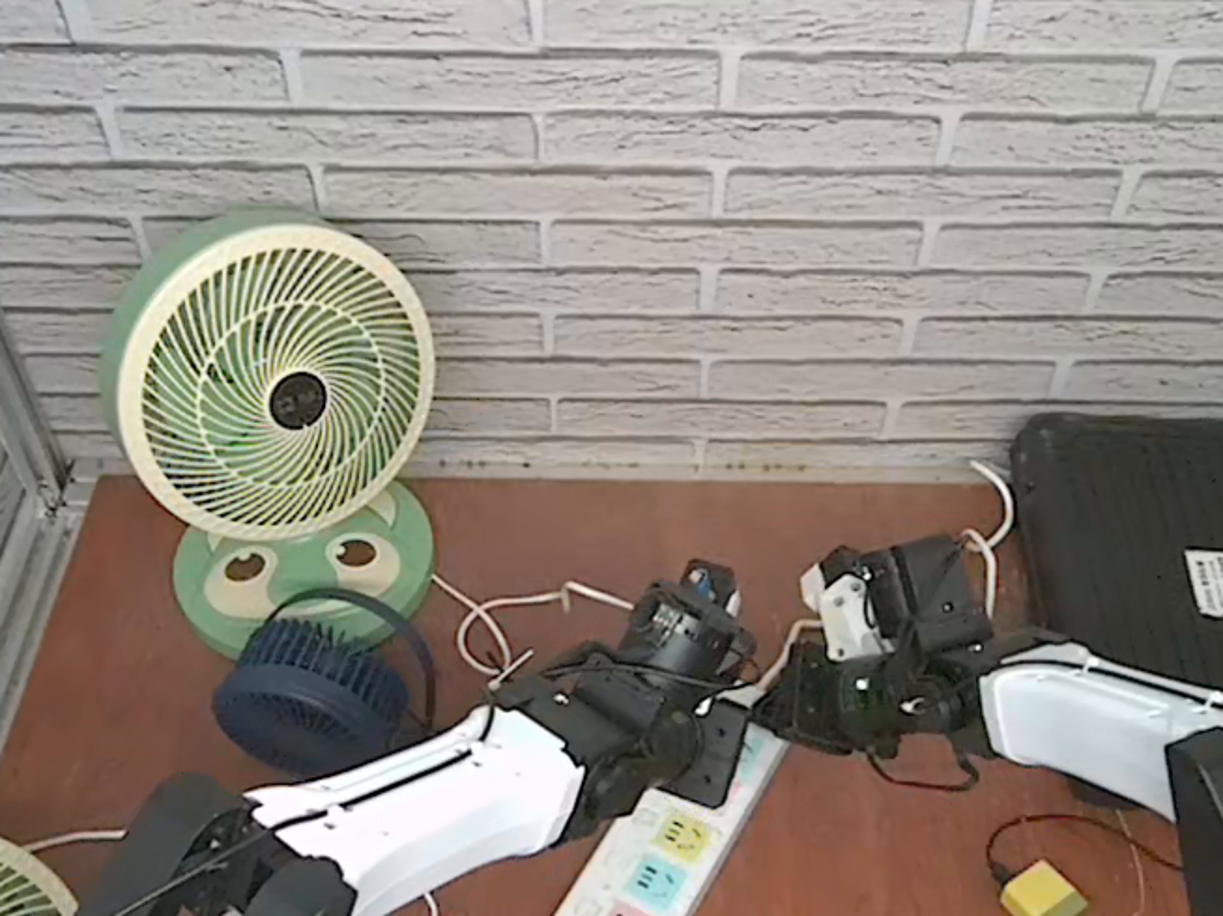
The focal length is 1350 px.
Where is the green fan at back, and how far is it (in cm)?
(272, 371), 93.0 cm
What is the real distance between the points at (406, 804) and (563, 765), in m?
0.100
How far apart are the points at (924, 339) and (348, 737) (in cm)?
59.0
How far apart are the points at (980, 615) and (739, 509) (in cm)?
40.4
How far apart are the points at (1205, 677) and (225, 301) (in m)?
0.744
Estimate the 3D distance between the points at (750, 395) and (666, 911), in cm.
48.5
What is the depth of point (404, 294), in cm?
97.4
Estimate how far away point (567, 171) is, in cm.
102.9
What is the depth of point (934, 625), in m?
0.837
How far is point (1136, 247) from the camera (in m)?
1.087
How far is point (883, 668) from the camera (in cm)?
90.4
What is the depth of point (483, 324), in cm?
113.9
